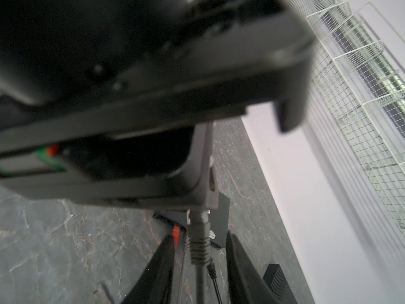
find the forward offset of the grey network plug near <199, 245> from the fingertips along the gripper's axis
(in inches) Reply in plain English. The fingertips would draw level with the grey network plug near <199, 245> after a forward move of 0.2in.
